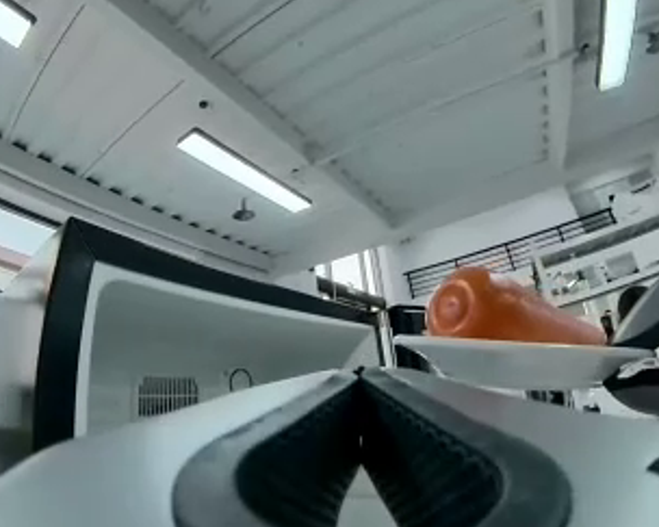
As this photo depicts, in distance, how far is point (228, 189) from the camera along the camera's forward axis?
9.886 ft

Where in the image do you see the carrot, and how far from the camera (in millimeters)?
(508,306), 120 millimeters

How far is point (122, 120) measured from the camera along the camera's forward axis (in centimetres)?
202.5

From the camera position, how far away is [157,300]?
236 millimetres

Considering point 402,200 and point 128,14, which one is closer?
point 128,14

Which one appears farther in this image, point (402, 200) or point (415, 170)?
point (402, 200)

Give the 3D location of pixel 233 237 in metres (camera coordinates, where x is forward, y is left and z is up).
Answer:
(4.048, 1.213, 0.310)

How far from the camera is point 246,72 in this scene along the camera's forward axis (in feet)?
5.85

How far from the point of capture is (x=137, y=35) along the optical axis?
4.161 feet

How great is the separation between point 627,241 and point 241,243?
13.831 feet

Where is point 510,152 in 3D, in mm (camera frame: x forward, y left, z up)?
(2734, -1735, 1028)

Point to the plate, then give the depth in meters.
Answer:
(514, 356), 0.102 meters

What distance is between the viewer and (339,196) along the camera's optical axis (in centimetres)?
301.4

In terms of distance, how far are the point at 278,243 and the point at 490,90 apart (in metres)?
3.14

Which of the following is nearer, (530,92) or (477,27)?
(477,27)

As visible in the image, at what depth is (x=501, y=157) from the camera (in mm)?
2800

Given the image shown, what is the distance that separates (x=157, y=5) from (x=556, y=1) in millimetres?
2126

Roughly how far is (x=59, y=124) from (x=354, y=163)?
7.919 feet

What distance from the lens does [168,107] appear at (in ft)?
6.47
